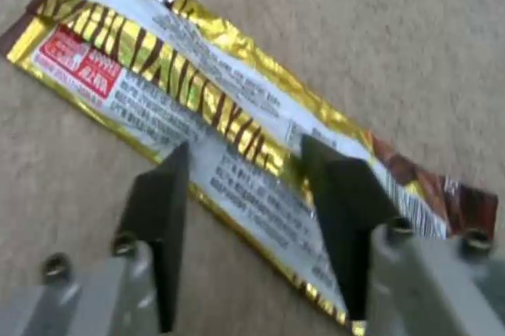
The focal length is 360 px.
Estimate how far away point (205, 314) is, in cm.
11.9
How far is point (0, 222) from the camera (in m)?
0.114
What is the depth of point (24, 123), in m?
0.130
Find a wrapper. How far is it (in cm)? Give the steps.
Location: (163, 70)
Endpoints: (198, 197), (292, 74)
Span in pixels = √((292 - 198)² + (197 - 74)²) = 155 px
Physical span ≈ 6.2 cm
Depth = focal length × physical span / span in pixels = 360 × 6.2 / 155 = 14.4 cm
